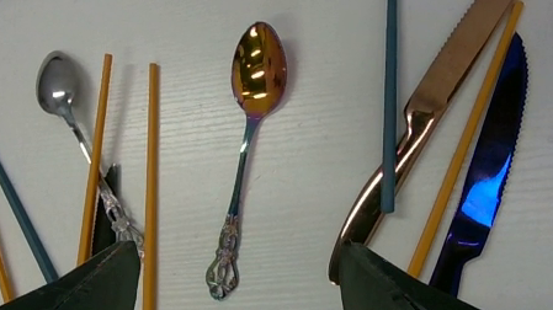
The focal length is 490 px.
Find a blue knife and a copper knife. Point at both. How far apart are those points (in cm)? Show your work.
Blue knife: at (490, 162), depth ≈ 24.8 cm
Copper knife: at (430, 100), depth ≈ 25.9 cm
Offset across the image ≈ 4.3 cm
Depth offset = 25.9 − 24.8 = 1.1 cm
Straight-line distance = √(offset across the image² + depth offset²) = √(4.3² + 1.1²) = 4.4 cm
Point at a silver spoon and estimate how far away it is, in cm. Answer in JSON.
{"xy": [58, 76], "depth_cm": 32.8}
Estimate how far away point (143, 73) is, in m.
0.320
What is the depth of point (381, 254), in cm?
26.6
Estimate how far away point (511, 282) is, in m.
0.244
